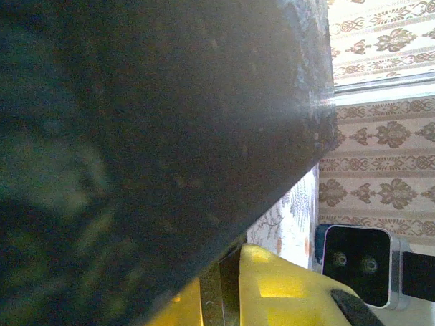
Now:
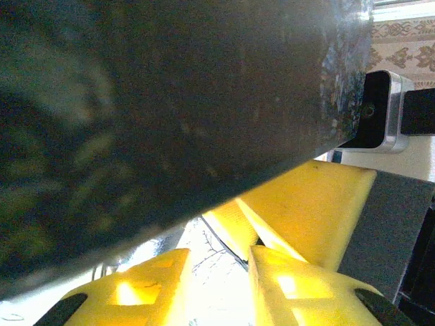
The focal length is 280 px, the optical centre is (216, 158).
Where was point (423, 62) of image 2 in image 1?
[382, 140]
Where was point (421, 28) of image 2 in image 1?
[374, 111]
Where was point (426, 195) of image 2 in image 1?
out of view
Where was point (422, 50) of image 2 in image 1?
[379, 129]
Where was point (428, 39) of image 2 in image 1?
[382, 119]
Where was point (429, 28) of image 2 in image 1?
[381, 111]
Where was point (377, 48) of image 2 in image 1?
[340, 128]
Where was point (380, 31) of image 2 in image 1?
[340, 113]
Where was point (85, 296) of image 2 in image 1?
on the gripper
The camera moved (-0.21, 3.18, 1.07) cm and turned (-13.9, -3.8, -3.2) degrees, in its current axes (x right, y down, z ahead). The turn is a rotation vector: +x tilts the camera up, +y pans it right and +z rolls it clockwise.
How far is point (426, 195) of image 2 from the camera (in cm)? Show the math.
In image 1: out of view, so can't triangulate
Depth by eye ≈ 9.2 cm
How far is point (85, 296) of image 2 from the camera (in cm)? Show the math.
In image 1: it moves with the camera, so can't triangulate
Depth by eye ≈ 6.3 cm
